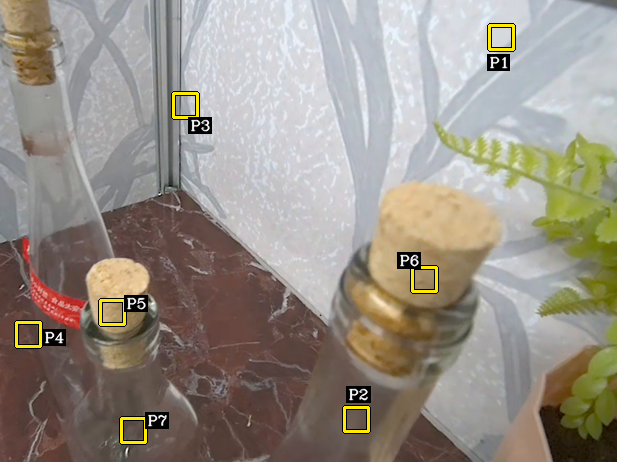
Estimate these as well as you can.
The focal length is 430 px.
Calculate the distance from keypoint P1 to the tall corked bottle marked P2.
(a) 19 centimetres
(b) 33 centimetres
b
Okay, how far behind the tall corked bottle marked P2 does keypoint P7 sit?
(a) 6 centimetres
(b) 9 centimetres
a
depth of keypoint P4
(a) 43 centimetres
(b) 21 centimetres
a
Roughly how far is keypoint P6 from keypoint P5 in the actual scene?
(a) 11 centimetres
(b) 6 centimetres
a
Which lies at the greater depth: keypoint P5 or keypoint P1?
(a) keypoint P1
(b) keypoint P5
a
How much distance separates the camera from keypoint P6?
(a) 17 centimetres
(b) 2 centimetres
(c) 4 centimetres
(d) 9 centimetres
d
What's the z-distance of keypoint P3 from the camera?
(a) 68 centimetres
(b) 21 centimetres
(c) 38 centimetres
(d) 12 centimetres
a
